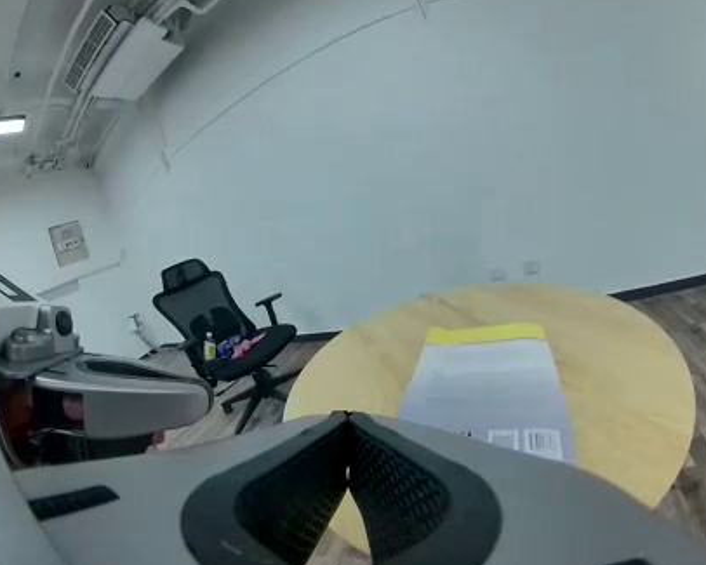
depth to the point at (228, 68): 5.5 feet
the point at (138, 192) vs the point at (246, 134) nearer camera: the point at (246, 134)
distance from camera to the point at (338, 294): 6.7 feet
